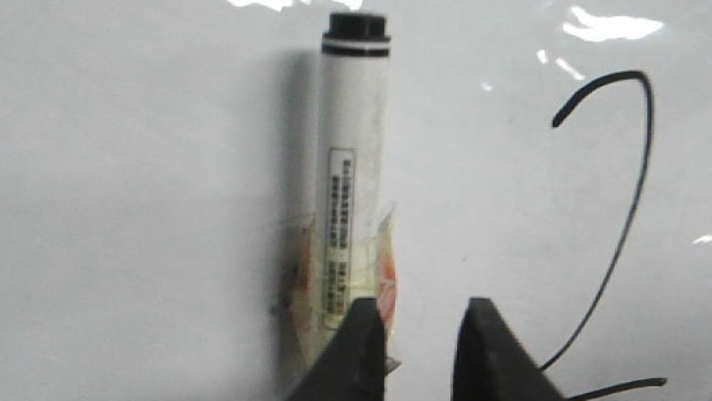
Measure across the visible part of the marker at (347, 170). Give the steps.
Real size: about 1.5 cm
Opposite edges: (317, 169), (379, 173)
Apparent size = sqrt((379 - 317)^2 + (173 - 169)^2) = 62 px
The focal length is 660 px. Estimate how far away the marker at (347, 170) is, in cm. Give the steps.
Depth = focal length * real size / apparent size = 660 * 1.5 / 62 = 16.0 cm
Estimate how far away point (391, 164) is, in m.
0.18
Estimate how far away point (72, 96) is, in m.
0.14
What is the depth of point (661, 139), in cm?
22.6
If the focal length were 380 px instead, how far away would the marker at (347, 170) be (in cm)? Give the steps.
Depth = focal length * real size / apparent size = 380 * 1.5 / 62 = 9.2 cm
